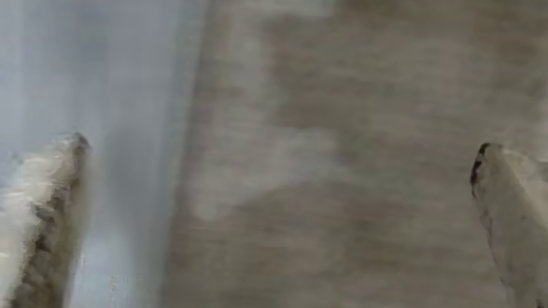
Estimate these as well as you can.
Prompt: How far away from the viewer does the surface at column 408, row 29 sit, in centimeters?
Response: 14.6 centimeters.

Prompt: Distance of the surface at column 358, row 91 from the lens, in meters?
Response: 0.153 meters.

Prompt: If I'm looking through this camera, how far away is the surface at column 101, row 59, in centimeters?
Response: 15.2 centimeters.

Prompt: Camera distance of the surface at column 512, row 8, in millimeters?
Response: 144 millimeters.

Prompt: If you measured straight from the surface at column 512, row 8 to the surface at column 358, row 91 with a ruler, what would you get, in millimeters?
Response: 39 millimeters.

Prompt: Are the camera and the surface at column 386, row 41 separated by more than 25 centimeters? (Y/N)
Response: N.

